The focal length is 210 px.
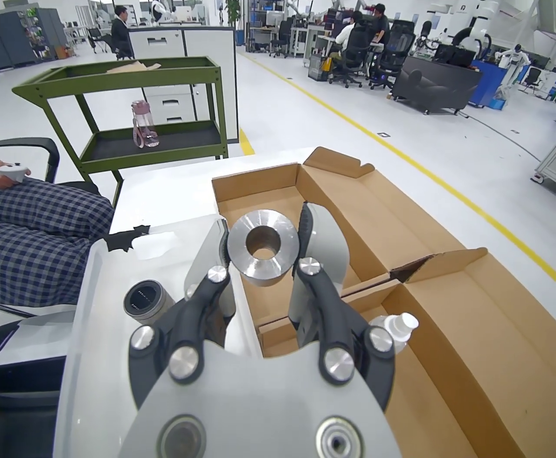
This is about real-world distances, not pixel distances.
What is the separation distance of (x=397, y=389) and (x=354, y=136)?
2.36m

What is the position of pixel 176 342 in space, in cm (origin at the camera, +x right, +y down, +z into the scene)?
(-3.0, 3.8, 6.3)

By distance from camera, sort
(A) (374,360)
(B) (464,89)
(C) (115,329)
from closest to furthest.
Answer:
(A) (374,360) < (C) (115,329) < (B) (464,89)

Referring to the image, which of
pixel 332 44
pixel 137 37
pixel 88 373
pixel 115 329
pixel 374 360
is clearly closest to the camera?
pixel 374 360

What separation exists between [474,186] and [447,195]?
41.8 centimetres

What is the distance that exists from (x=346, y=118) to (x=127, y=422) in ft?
9.87

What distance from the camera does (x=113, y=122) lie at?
7.264 feet

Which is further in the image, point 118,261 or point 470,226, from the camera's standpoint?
point 470,226

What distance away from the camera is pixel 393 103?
3175 millimetres

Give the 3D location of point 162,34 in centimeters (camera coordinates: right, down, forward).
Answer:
(-74.3, -127.5, 131.6)

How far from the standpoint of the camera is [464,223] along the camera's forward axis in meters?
1.32

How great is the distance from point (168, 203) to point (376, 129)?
2.60 metres

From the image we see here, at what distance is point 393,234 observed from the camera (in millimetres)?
406

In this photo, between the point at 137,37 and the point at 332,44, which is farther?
the point at 332,44

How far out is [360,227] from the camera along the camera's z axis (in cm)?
36.7

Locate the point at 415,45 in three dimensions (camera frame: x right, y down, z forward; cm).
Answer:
(247.1, -304.4, 326.5)

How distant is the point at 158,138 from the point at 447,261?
4.368ft

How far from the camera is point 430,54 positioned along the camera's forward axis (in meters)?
2.85

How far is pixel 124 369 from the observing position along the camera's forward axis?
0.27 meters

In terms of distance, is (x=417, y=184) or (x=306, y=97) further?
(x=306, y=97)

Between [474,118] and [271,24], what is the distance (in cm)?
492.1

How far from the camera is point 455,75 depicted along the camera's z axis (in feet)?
8.47

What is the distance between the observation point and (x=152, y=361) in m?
0.06
